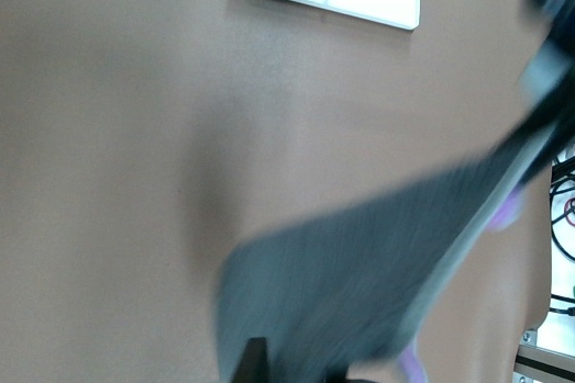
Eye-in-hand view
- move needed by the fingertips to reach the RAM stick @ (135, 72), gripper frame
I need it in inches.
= not in the image
